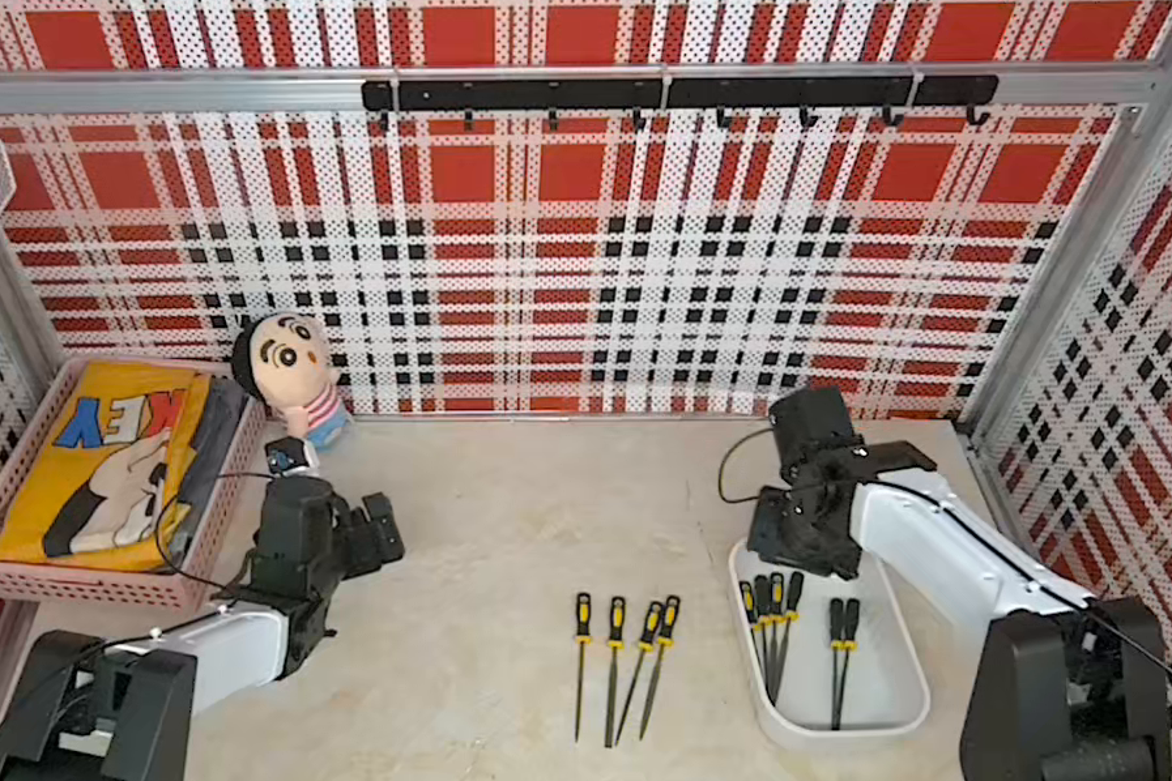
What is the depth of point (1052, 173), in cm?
101.4
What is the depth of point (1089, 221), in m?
1.02
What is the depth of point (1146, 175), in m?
0.97
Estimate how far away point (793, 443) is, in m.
0.81
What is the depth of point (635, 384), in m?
1.27
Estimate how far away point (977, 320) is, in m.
1.17
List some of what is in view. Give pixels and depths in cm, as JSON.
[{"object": "yellow printed folded cloth", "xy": [107, 481], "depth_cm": 108.7}, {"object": "pink perforated basket", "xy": [113, 585], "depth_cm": 102.1}, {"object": "cartoon boy plush doll", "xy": [282, 355], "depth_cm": 110.6}]
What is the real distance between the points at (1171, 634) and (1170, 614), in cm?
1.9
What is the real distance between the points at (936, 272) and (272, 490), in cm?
81.3
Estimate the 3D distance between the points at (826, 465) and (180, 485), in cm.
69.5
